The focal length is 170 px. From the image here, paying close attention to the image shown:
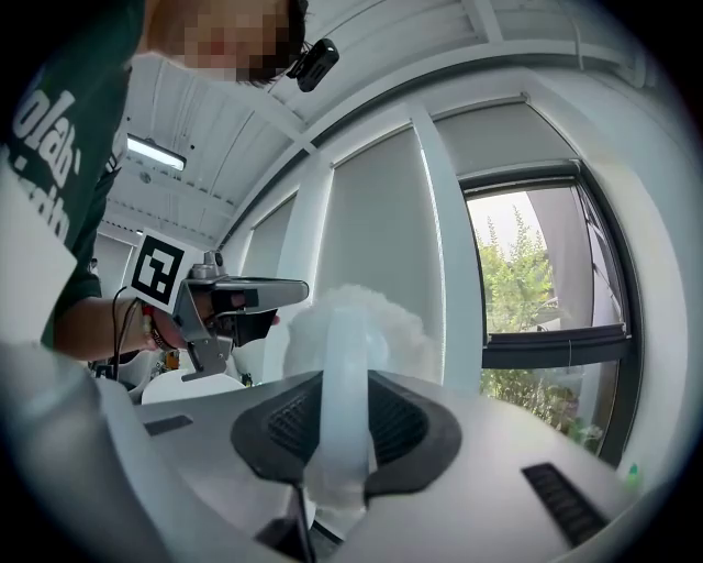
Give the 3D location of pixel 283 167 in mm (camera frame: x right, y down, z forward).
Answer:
(-715, -1219, 1437)

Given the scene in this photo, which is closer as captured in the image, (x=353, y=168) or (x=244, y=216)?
(x=353, y=168)

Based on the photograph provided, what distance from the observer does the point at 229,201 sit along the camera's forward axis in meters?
1.921

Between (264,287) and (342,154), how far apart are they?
4.780 ft

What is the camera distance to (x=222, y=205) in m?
1.894

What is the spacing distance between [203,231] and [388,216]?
3.532 meters

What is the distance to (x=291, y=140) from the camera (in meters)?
1.226

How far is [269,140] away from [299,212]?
3.269ft

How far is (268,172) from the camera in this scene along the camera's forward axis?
4.586ft

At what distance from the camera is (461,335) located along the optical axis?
36.6cm

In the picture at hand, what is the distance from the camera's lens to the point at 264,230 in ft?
5.864

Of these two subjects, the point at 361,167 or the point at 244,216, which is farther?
the point at 244,216

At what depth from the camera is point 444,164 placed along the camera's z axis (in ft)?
1.592

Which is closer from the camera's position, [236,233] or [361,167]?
[361,167]

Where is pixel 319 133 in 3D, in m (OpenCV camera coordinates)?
(-0.276, -1.233, 1.058)

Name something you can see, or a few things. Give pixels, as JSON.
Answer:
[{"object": "pale handle", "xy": [343, 407]}]

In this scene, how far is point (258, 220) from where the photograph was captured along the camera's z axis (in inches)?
74.32

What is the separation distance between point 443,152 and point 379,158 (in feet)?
1.905
